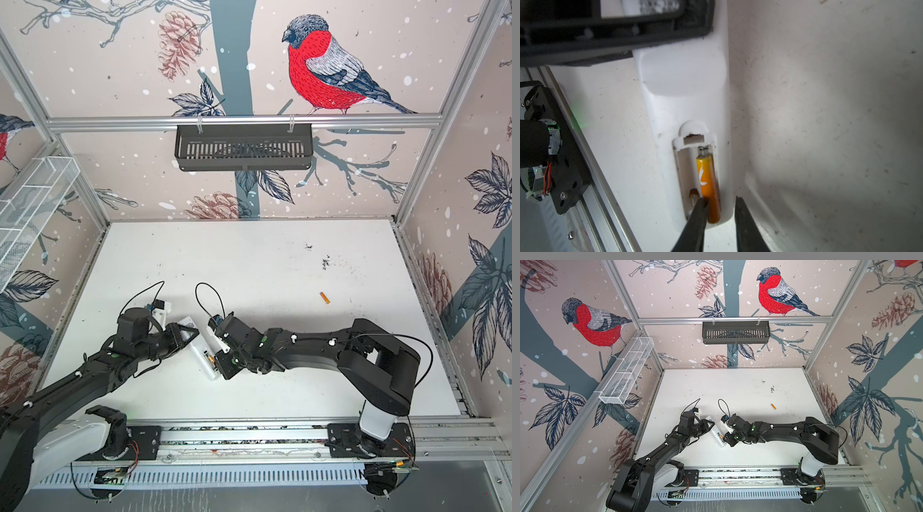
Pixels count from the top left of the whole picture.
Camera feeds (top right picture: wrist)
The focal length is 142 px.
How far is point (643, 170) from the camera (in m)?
0.163
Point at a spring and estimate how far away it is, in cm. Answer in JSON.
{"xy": [703, 150], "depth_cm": 8.8}
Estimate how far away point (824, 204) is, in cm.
10.3
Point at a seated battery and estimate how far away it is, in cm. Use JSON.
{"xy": [707, 181], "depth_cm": 8.7}
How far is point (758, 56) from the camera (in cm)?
12.6
